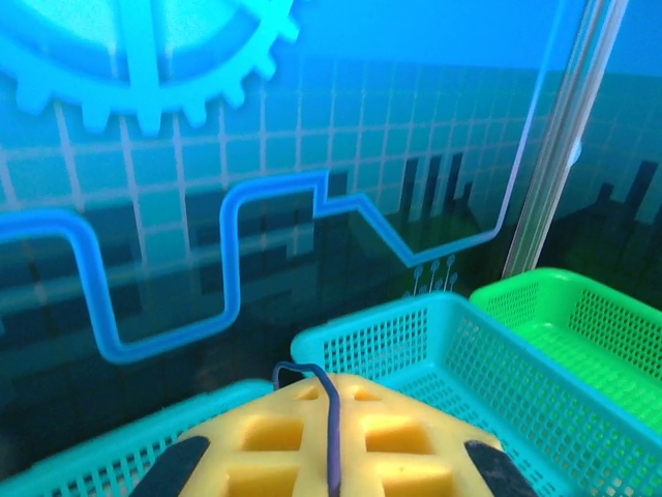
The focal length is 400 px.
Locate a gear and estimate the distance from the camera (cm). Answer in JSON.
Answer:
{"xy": [134, 52], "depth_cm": 27.5}

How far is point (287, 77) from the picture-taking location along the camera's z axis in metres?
0.35

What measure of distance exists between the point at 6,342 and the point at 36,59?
0.666 ft

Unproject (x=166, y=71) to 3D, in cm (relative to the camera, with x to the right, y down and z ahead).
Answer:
(-12.0, -12.8, 29.1)

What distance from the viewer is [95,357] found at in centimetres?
34.5

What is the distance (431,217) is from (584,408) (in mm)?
280

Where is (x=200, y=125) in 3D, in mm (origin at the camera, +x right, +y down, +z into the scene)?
(-105, -98, 321)

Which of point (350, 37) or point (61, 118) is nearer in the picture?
point (61, 118)

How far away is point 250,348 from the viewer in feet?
1.48

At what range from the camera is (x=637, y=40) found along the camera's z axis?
21.32 inches

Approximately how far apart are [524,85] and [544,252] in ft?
1.00

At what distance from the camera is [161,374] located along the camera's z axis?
0.39 metres

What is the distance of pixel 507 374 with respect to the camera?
492 mm

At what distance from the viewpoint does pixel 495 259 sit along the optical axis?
2.340 feet

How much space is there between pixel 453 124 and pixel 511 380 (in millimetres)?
322

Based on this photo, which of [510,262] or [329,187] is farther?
[510,262]

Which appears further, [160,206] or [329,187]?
[329,187]

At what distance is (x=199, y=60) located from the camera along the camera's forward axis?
0.30 metres
